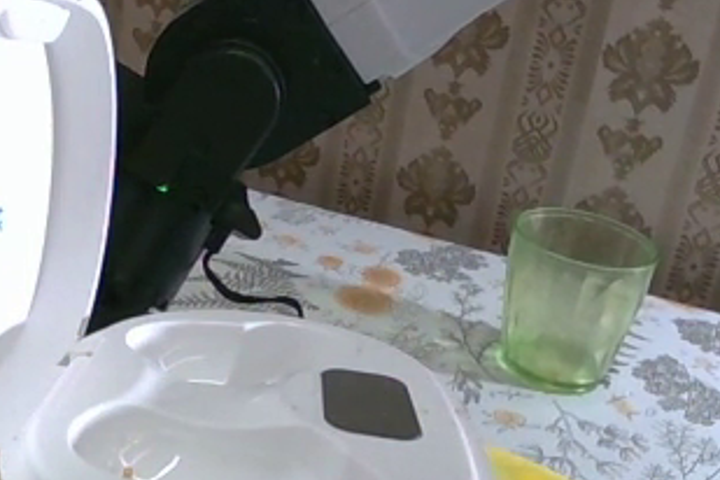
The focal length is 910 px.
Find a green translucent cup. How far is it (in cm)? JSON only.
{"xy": [581, 271], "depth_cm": 49.9}
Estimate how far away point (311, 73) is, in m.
0.292
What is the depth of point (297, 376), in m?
0.087
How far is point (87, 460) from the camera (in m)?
0.066
